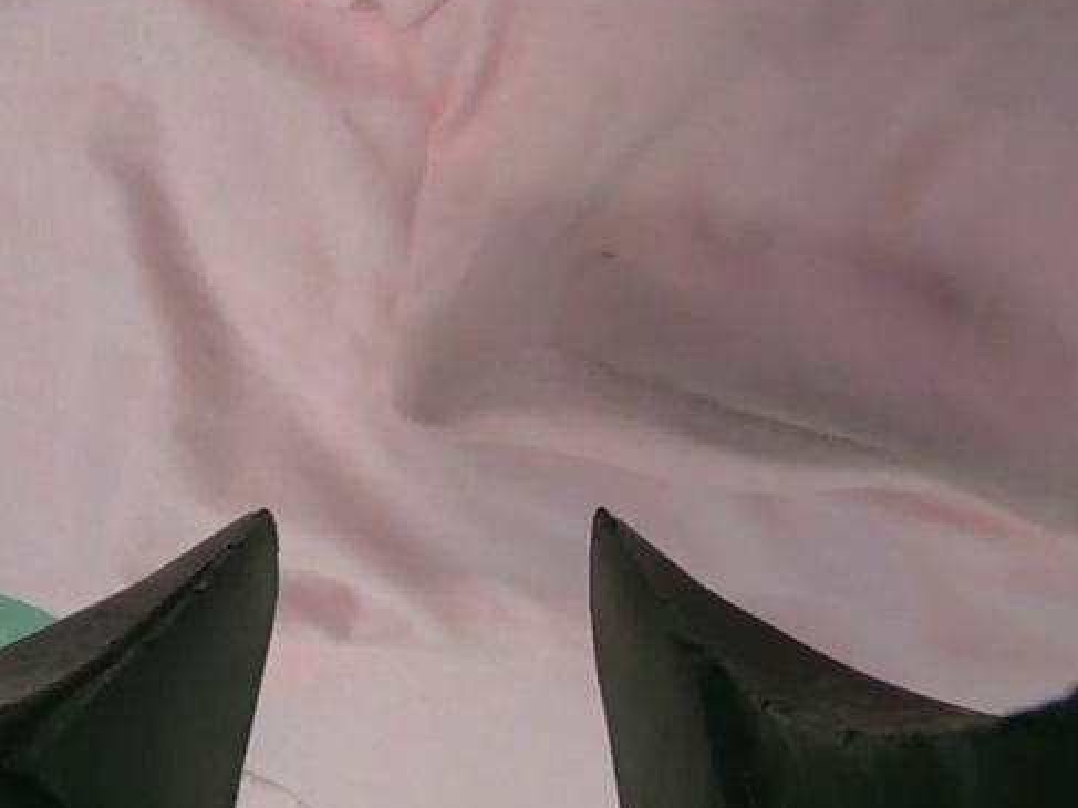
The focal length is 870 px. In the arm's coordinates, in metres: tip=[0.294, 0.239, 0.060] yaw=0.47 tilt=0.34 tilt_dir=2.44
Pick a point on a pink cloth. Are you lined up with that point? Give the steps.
Pink cloth: pixel (430, 231)
Going straight down, the gripper lands at: (466, 402)
Error right in the picture ≈ -0.006 m
Error up in the picture ≈ 0.038 m
Picture right, in the arm's axes = (cos(yaw), sin(yaw)) = (cos(0.47), sin(0.47)) = (0.892, 0.453)
Picture up, in the arm's axes = (-sin(yaw), cos(yaw)) = (-0.453, 0.892)
Move = error right · picture right + error up · picture up = -0.006 · (0.892, 0.453) + 0.038 · (-0.453, 0.892) = (-0.023, 0.031) m
New position = tip + move = (0.294, 0.239) + (-0.023, 0.031) = (0.271, 0.270) m
Length of the move = √((-0.023)² + 0.031²) = 0.039 m
Lined up (within 0.02 m)? 0.039 ≥ 0.02, so no
